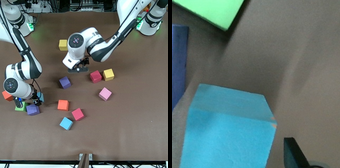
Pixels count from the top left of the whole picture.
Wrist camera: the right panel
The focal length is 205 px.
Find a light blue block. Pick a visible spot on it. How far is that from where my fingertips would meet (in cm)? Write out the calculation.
Where the fingertips would meet: pixel (224, 141), depth ≈ 16.4 cm
Light blue block: pixel (226, 145), depth ≈ 13.9 cm
Ahead = object depth - fingertip depth = 13.9 - 16.4 = -2.5 cm
Right of the fingertips ≈ 0.3 cm
Down from the fingertips ≈ -0.6 cm
Straight-line distance = √(ahead² + right² + down²) = √((-2.5)² + 0.3² + (-0.6)²) = 2.6 cm
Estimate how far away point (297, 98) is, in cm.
19.9
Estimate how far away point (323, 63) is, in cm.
19.4
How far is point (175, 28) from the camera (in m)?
0.128
